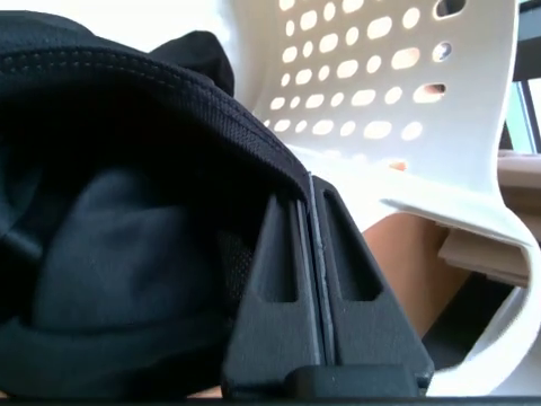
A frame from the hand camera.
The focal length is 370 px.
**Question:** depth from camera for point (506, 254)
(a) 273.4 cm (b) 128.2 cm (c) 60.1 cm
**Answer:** (c)

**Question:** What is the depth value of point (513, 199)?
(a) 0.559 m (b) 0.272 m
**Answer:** (a)

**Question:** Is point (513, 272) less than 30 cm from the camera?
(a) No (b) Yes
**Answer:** (a)

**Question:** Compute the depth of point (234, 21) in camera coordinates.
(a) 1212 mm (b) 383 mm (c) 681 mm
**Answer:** (b)

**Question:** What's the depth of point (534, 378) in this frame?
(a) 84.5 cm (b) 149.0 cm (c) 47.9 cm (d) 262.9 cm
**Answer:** (c)

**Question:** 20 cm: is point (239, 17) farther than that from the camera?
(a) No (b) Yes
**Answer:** (b)

